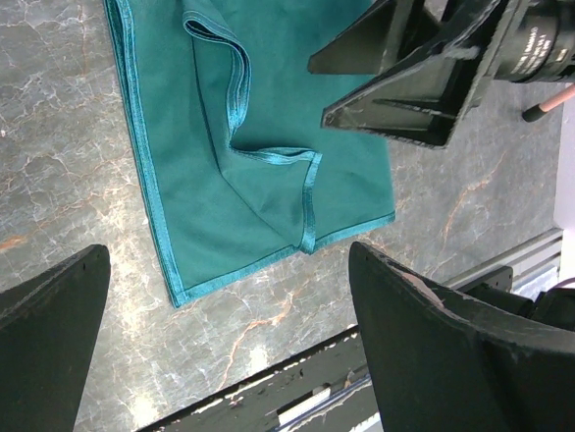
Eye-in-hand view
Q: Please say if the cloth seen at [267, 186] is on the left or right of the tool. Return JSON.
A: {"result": "right"}
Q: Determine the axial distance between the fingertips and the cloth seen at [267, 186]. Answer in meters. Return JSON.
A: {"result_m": 0.153}
